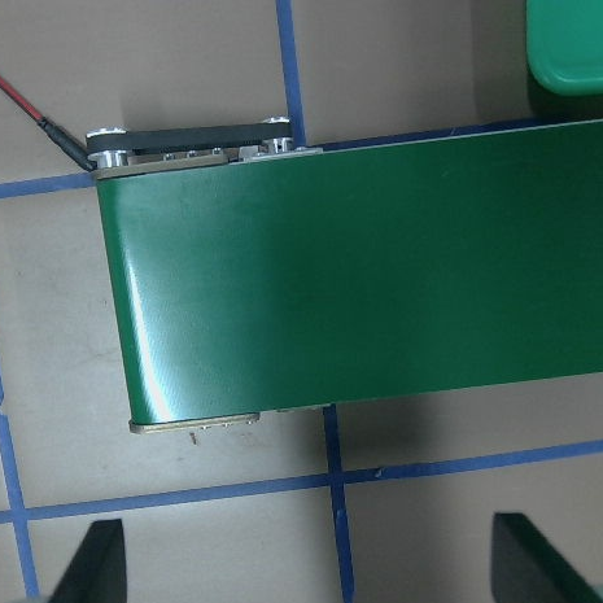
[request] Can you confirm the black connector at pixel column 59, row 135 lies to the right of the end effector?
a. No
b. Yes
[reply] a. No
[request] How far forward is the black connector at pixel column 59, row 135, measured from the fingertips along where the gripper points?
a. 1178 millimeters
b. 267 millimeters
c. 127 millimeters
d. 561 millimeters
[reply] b. 267 millimeters
